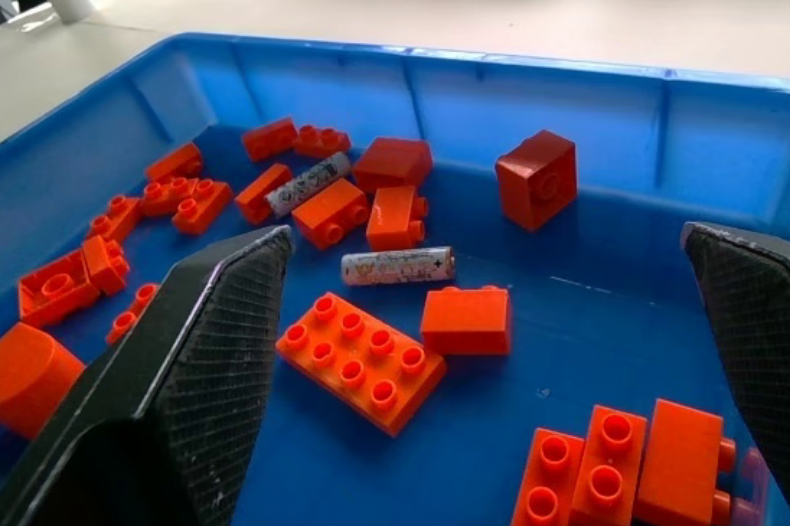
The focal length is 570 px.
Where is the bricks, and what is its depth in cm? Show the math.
Location: (362, 360)
Endpoints: (335, 394), (386, 324)
Span in pixels = √((386 - 335)² + (394 - 324)²) = 87 px
Real span ≈ 2.9 cm
Distance from the camera = focal length × real span / span in pixels = 570 × 2.9 / 87 = 19.0 cm
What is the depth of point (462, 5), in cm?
42.8
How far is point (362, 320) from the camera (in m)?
0.208
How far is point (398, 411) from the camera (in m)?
0.183
